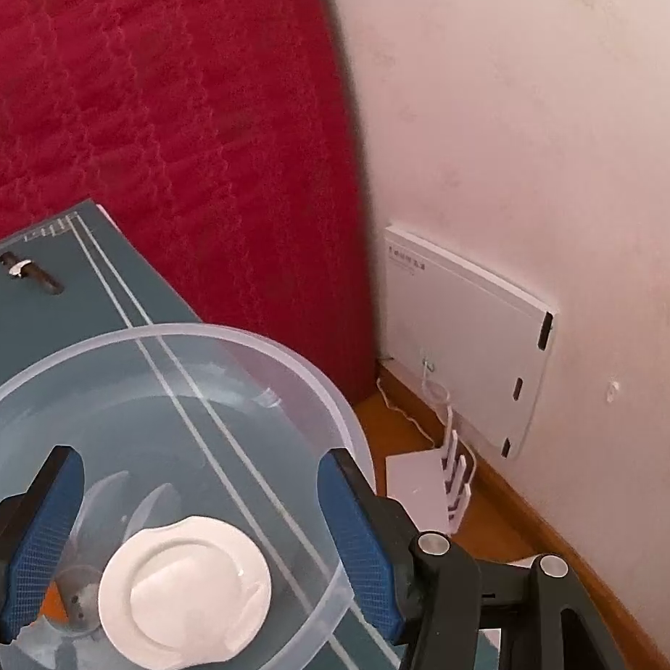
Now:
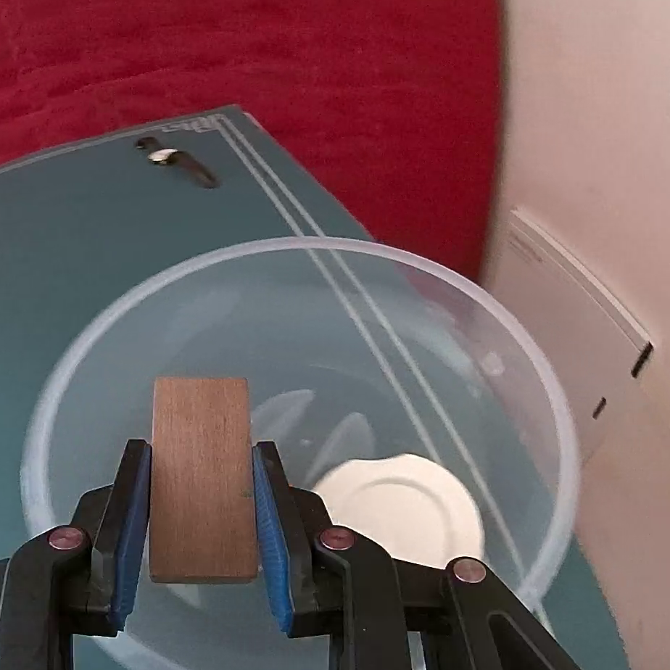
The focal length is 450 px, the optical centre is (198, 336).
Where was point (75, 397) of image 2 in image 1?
out of view
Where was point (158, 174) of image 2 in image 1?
[15, 287]
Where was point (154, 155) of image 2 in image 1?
[12, 269]
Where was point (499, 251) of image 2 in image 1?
[384, 270]
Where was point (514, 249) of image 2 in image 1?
[396, 263]
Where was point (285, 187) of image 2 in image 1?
[121, 279]
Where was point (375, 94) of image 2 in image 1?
[221, 155]
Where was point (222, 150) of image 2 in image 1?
[72, 251]
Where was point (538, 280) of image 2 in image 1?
[425, 286]
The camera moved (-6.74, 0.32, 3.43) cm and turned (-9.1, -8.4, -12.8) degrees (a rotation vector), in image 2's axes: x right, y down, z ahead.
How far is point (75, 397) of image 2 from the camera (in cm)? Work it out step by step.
Match in image 1: out of view, so can't triangulate
Estimated depth ≈ 19.4 cm
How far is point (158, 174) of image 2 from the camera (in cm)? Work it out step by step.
Match in image 1: (15, 287)
Lens distortion: too large to triangulate
Estimated depth ≈ 43.8 cm
